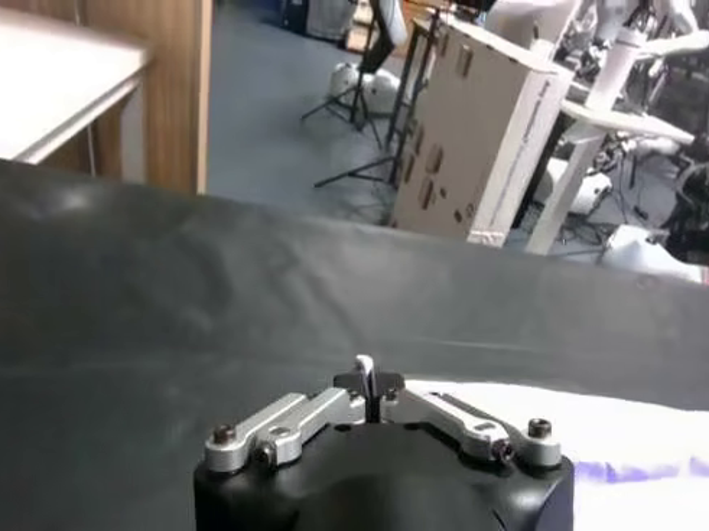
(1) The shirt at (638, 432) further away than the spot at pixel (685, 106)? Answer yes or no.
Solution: no
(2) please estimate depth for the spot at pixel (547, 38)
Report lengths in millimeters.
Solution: approx. 2075 mm
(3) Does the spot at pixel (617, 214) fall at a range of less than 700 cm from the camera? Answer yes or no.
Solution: yes
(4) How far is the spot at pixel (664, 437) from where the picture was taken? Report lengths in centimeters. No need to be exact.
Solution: approx. 30 cm
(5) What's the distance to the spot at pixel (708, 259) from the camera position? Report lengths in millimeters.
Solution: approx. 1879 mm
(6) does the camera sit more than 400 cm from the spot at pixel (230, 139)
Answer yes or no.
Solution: no
